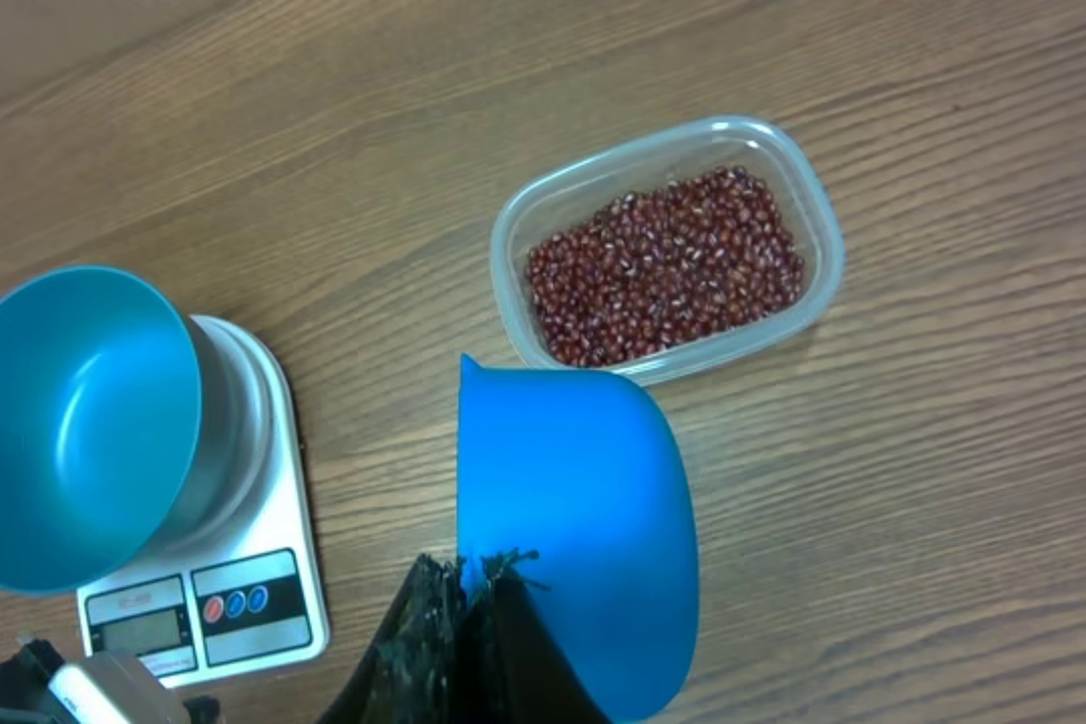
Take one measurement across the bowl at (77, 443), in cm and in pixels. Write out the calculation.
Physical span ≈ 15.8 cm
Edges: (6, 298), (134, 555)
Span in the image = √((134 - 6)² + (555 - 298)²) = 287 px
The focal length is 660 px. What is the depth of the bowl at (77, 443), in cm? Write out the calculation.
Depth = focal length · physical span / span in the image = 660 · 15.8 / 287 = 36.3 cm
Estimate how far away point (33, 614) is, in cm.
42.3
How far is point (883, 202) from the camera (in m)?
0.365
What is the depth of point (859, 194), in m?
0.369
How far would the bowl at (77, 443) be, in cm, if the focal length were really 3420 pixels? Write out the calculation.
Depth = focal length · physical span / span in the image = 3420 · 15.8 / 287 = 188.3 cm
